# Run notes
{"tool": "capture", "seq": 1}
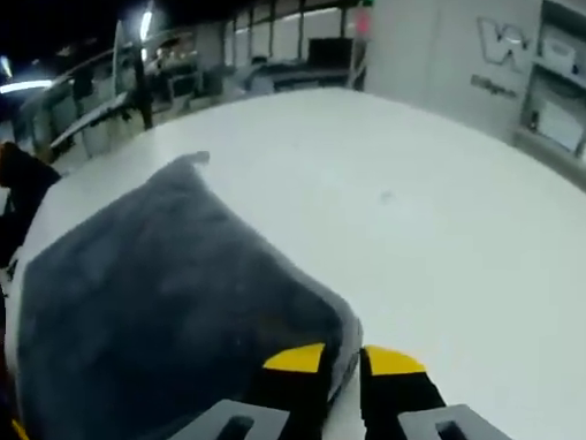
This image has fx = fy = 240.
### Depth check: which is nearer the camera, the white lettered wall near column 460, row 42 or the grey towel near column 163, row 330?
grey towel

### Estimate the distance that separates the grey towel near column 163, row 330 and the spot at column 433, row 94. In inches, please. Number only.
104.0

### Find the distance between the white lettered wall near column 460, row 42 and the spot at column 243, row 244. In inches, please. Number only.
100.8

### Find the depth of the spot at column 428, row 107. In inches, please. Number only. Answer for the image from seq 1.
79.6

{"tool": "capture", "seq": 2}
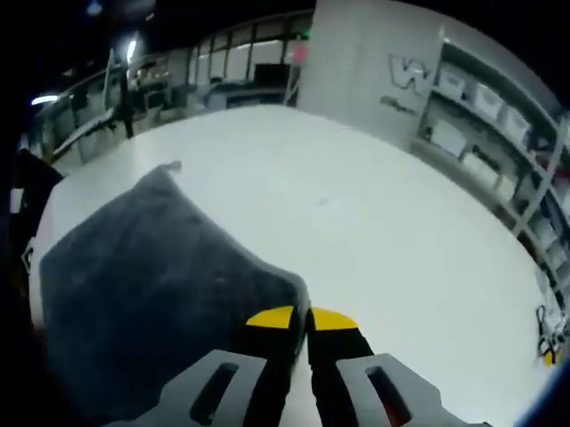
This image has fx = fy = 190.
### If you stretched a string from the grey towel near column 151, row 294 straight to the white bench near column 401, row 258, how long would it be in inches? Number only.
11.5

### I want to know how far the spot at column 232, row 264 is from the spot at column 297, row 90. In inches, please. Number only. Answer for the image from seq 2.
110.1

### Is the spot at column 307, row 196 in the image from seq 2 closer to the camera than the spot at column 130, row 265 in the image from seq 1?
no

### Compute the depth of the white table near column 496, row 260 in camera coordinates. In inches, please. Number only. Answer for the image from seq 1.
6.9

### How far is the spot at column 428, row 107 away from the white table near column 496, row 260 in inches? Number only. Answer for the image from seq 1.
97.5

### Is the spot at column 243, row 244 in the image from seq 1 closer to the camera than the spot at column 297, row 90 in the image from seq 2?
yes

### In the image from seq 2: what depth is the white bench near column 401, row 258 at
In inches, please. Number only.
8.9

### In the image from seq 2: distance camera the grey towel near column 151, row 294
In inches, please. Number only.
4.9

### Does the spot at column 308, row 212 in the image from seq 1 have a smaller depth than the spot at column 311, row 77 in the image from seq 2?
yes

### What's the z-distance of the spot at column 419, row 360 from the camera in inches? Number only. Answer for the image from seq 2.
4.9

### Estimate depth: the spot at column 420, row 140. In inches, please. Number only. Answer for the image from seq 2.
53.9

